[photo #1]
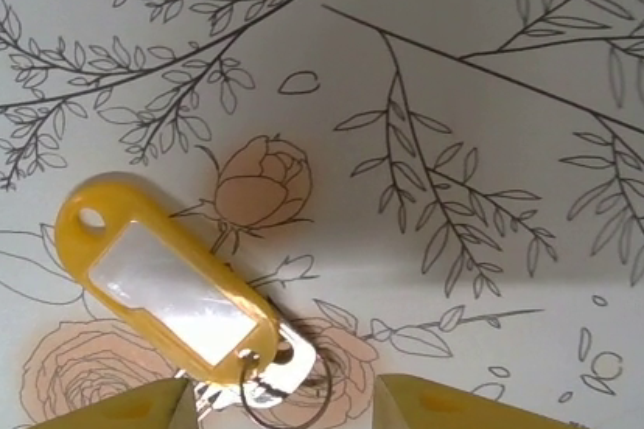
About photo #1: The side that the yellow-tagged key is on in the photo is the left.
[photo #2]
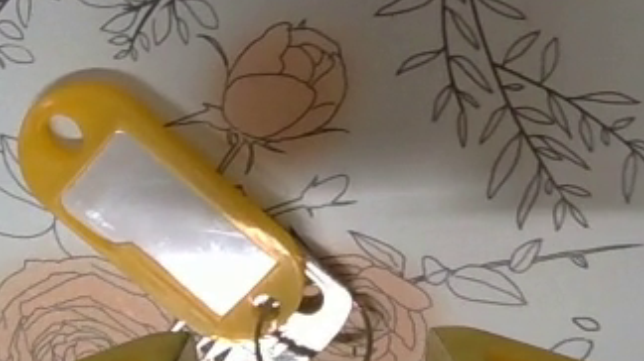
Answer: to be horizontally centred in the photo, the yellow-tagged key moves right.
